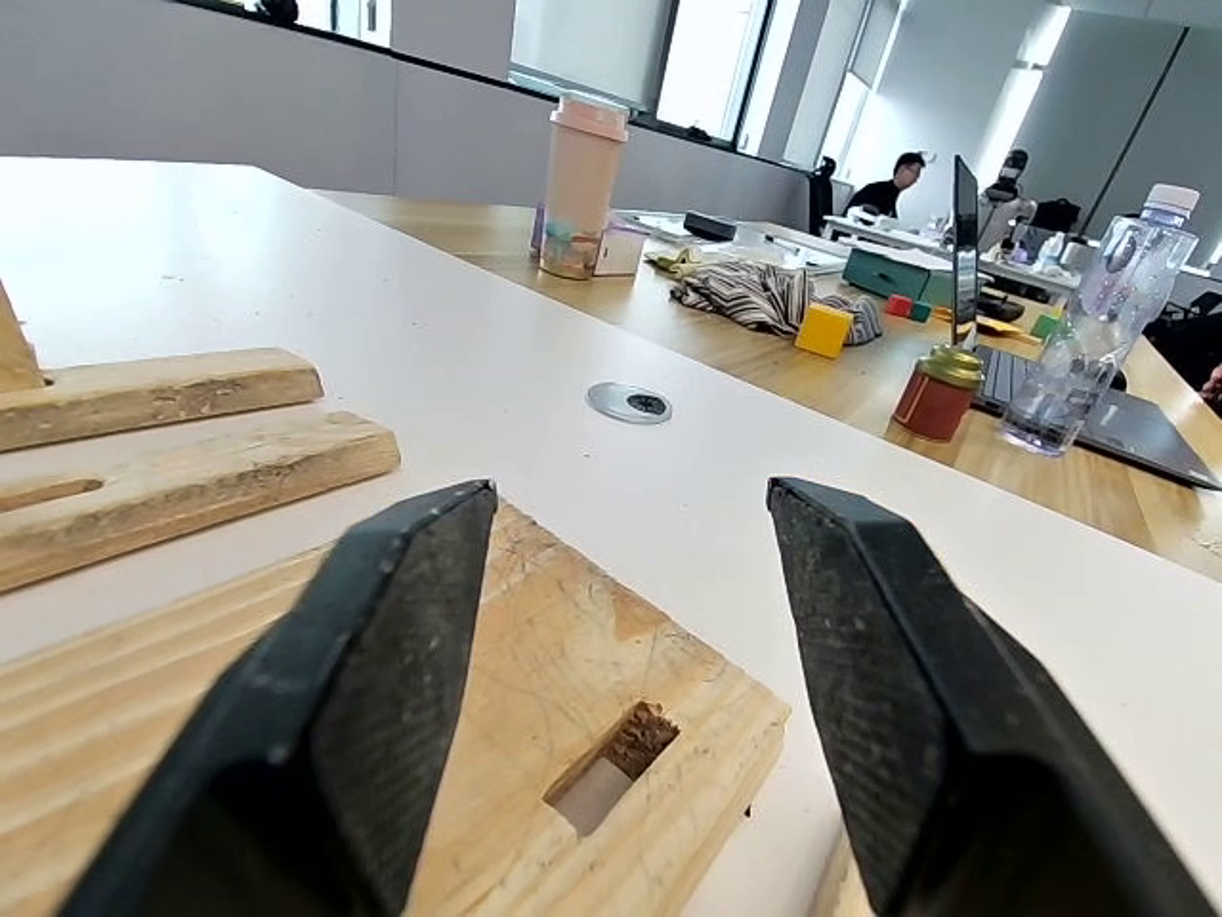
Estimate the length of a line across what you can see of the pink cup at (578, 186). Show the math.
Real span ≈ 7.2 cm
Endpoints: (548, 184), (611, 190)
Apparent span = √((611 − 548)² + (190 − 184)²) = 63 px
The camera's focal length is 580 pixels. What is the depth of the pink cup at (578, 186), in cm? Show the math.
Depth = focal length × real span ÷ apparent span = 580 × 7.2 ÷ 63 = 66.3 cm
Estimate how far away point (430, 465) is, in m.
0.274
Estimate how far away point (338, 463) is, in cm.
24.2
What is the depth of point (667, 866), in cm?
11.7
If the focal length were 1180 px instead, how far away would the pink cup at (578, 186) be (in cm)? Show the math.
Depth = focal length × real span ÷ apparent span = 1180 × 7.2 ÷ 63 = 134.9 cm
